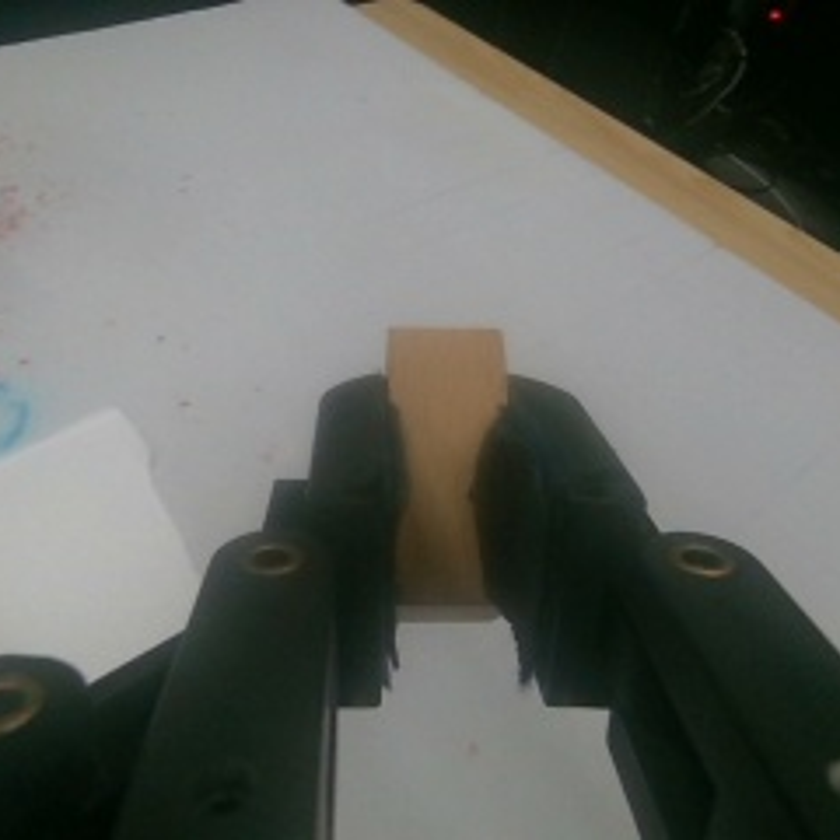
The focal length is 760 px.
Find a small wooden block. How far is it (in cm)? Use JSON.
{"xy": [446, 460], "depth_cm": 9.6}
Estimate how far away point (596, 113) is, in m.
0.564
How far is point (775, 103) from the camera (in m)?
1.672
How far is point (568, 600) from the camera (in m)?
0.077
